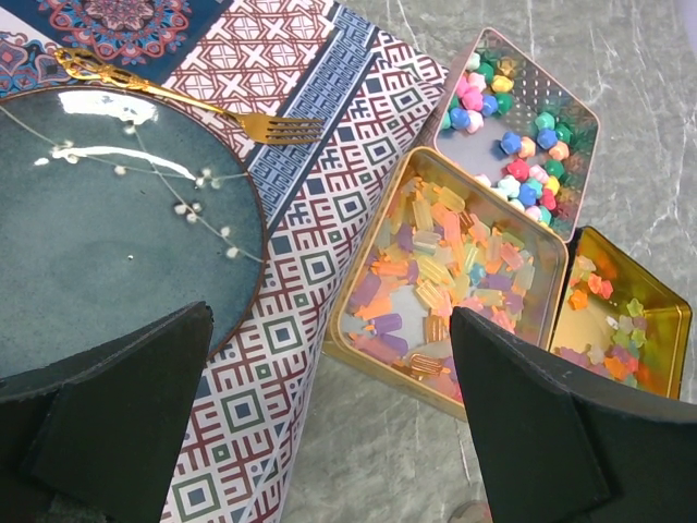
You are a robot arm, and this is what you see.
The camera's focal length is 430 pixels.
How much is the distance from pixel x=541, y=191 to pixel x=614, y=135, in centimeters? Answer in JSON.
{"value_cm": 19.9}

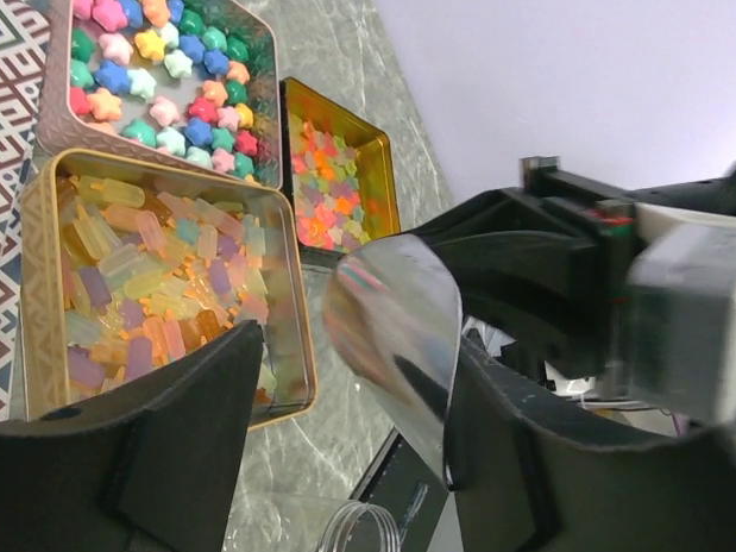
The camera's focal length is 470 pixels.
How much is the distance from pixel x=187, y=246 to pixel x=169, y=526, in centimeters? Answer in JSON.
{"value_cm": 29.7}

